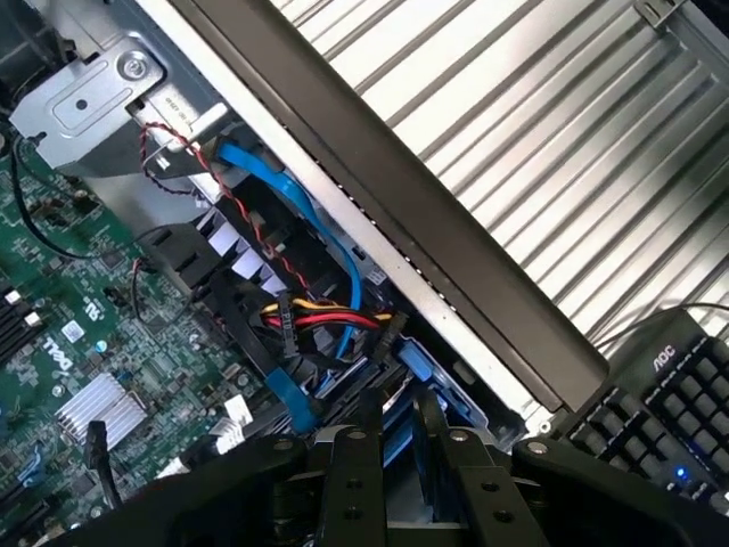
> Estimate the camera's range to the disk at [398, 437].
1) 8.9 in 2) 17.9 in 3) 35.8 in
1
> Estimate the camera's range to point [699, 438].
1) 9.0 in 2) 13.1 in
2
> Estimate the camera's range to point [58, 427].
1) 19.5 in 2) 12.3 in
2
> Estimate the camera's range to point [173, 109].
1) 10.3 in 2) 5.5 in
1
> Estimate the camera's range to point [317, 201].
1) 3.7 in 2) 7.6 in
2
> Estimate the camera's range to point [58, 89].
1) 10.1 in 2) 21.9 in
1
